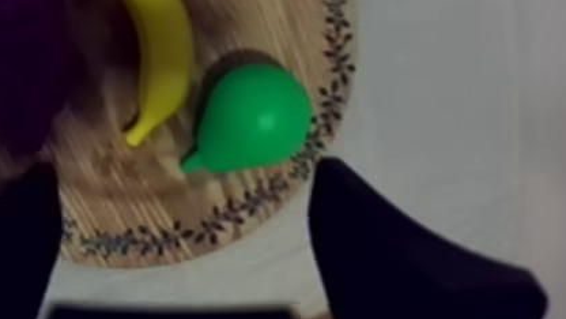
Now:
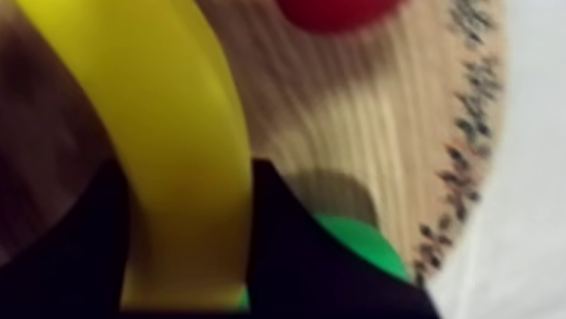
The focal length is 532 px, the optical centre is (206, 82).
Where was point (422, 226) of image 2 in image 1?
[320, 88]
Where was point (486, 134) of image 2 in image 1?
[347, 26]
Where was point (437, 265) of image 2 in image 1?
[338, 117]
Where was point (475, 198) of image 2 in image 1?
[351, 68]
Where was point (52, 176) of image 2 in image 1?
[97, 54]
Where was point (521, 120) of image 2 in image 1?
[377, 24]
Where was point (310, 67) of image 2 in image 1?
out of view
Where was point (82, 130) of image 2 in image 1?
[114, 26]
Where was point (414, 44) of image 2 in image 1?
out of view
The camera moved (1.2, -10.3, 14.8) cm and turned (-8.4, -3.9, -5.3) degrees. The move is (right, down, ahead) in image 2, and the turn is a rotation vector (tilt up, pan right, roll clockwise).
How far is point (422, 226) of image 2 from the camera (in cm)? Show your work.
Match in image 1: (320, 88)
Lens distortion: too large to triangulate
Estimated depth: about 21.0 cm
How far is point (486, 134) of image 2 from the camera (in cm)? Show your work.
Match in image 1: (347, 26)
Lens distortion: too large to triangulate
Estimated depth: about 20.1 cm
